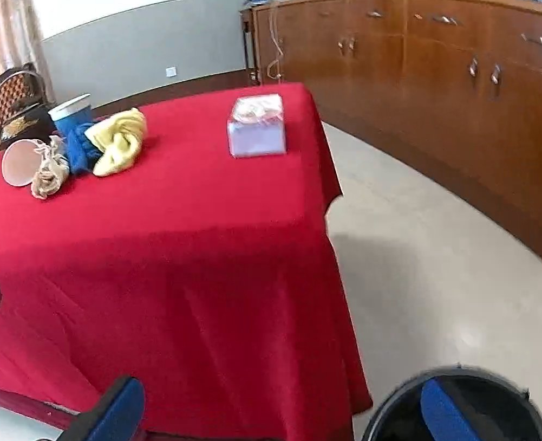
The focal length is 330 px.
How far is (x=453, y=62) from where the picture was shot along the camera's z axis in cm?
91.7

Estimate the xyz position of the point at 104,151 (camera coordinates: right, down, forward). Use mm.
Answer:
(-204, -92, 371)

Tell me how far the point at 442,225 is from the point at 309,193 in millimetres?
886

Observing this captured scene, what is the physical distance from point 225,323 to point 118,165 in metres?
0.21

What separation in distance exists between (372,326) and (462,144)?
75.6 centimetres

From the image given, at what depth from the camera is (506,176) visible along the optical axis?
86.7 cm

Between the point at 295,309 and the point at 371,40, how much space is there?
4.585ft

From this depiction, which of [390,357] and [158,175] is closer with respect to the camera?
[158,175]

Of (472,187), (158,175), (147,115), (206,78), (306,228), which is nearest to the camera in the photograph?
(306,228)

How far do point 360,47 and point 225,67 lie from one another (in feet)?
5.79

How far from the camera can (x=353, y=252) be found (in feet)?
2.92

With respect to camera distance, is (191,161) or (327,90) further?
(327,90)

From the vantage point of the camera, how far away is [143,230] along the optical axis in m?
0.23

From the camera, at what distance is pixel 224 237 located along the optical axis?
0.22 meters

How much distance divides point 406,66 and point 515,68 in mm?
476

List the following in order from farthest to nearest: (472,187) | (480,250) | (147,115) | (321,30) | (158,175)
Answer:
(321,30) → (472,187) → (480,250) → (147,115) → (158,175)

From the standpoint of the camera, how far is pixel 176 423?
0.38 metres

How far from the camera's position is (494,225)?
0.95 m

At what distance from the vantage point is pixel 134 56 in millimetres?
2432

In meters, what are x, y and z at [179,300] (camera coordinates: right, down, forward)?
(-0.071, 0.060, 0.244)

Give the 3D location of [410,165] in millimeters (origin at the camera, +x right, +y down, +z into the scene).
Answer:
(577, -249, 1308)

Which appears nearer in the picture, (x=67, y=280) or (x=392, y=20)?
(x=67, y=280)

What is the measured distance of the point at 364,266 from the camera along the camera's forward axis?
84.0cm
